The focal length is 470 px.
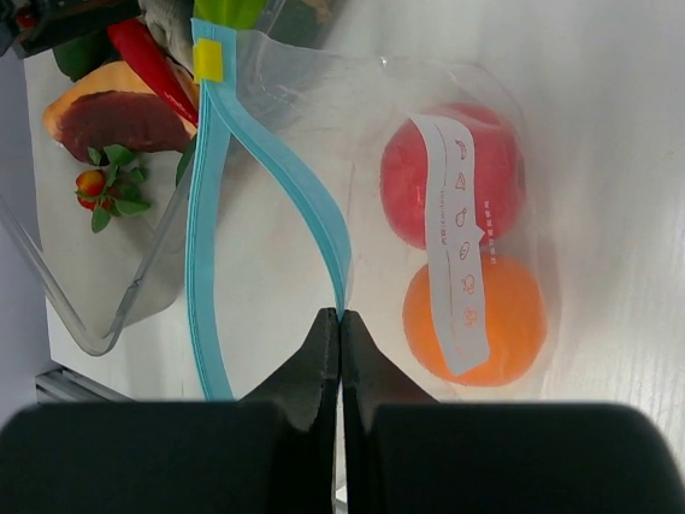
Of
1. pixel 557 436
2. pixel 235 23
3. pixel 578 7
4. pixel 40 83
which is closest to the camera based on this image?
pixel 557 436

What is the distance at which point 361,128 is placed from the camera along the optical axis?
33.2 centimetres

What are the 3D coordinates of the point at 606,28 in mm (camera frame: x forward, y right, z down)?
(245, 138, -120)

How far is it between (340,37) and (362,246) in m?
0.15

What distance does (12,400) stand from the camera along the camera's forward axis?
665 mm

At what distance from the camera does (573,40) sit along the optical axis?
0.25 m

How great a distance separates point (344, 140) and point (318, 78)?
48 mm

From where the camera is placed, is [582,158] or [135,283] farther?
[135,283]

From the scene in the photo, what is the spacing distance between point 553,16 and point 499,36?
0.099 ft

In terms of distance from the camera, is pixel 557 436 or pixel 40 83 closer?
pixel 557 436

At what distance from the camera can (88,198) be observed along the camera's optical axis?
471 millimetres

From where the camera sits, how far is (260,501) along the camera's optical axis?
3.3cm

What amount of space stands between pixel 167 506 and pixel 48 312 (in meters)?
0.72

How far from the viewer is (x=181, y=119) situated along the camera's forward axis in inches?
15.53

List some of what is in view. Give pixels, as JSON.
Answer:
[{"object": "light-blue zipper", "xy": [205, 208]}]

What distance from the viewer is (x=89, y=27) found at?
0.29m

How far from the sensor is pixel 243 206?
0.40 meters

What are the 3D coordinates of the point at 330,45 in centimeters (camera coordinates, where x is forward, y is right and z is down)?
(33.7, -0.9, -15.1)
